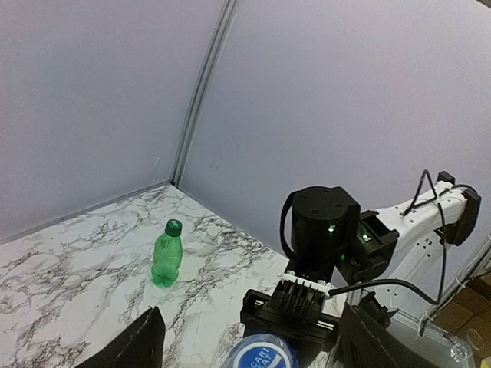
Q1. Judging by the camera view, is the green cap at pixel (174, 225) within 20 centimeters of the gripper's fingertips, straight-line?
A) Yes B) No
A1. B

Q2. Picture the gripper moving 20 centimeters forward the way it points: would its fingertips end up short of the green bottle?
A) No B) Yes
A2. B

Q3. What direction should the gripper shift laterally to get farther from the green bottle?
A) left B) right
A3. B

